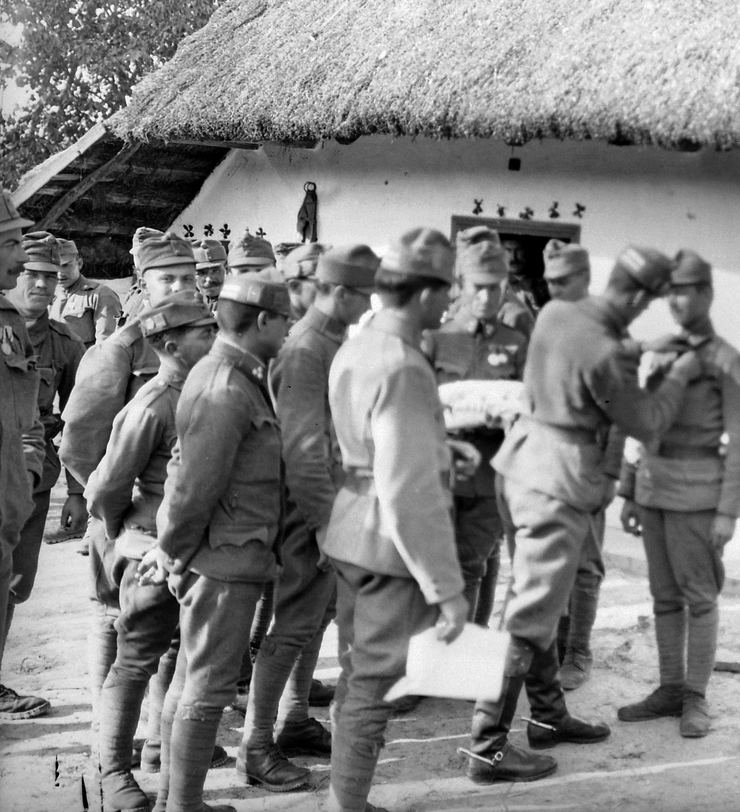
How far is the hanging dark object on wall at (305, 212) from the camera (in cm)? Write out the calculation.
Edge pixels: (307, 181), (307, 240)
Actual size ≈ 35.8 cm
Size in pixels = 240 − 181 = 59 px
Focal length ≈ 1120 px
Depth = focal length × actual size ÷ size in pixels = 1120 × 35.8 ÷ 59 = 679.6 cm
